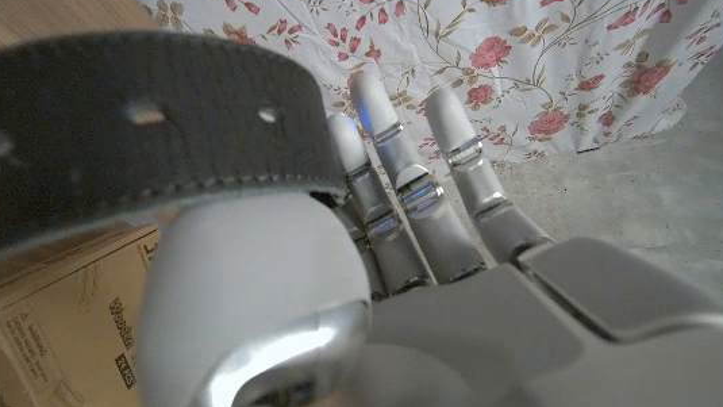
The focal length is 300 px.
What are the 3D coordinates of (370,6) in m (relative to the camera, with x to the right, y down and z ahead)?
(0.012, -0.265, 0.447)

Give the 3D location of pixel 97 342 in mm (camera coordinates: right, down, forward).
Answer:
(-224, 109, 242)

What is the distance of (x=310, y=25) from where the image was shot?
464 millimetres

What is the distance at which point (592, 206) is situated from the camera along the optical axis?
891mm

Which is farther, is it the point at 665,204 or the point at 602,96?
the point at 665,204

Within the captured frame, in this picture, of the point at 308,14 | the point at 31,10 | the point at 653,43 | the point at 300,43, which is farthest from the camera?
the point at 653,43

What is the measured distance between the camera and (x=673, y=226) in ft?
2.71

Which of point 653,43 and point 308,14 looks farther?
point 653,43

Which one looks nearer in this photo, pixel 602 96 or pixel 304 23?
pixel 304 23

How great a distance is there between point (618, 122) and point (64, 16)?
3.201 feet

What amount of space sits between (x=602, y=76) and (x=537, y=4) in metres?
0.22

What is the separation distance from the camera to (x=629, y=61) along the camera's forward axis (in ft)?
1.85

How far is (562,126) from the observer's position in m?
0.72

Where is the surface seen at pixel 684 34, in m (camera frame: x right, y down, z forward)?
(0.510, -0.246, 0.510)

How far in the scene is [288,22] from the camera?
457 millimetres

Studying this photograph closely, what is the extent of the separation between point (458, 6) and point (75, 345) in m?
0.57

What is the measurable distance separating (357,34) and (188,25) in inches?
10.14

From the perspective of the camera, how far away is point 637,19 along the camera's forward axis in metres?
0.49

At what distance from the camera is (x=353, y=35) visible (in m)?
0.48

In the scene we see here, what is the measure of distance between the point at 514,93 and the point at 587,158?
1.671 ft

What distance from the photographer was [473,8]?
46.4cm

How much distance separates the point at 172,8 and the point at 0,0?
0.20 metres

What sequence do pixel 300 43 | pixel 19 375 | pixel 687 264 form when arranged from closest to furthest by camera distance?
1. pixel 19 375
2. pixel 300 43
3. pixel 687 264
